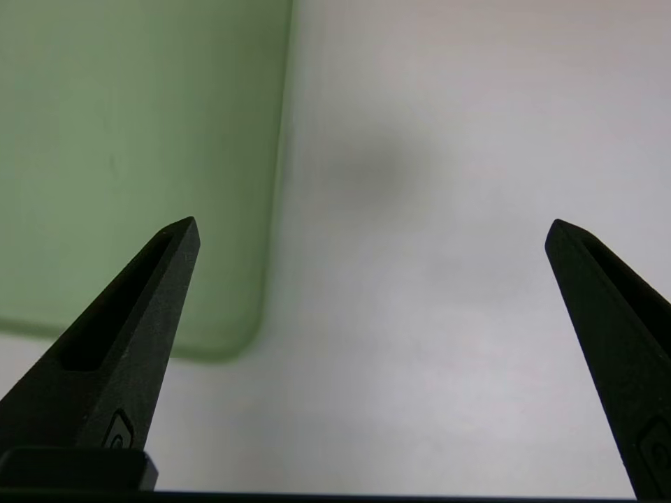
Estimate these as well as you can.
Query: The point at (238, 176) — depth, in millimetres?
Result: About 272 millimetres
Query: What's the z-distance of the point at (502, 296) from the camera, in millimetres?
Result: About 263 millimetres
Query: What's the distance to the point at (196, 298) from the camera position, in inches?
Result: About 11.0 inches
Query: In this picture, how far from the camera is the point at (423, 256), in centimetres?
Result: About 26.6 centimetres
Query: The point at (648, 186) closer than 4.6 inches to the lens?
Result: No
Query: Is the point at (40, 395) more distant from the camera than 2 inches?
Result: Yes
